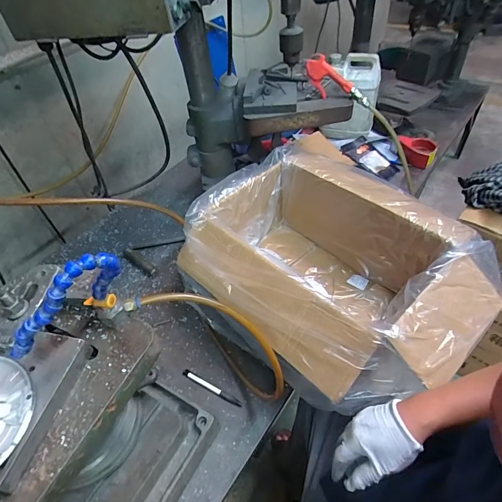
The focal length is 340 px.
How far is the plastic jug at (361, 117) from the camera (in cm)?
116.5
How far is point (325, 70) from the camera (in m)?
0.81
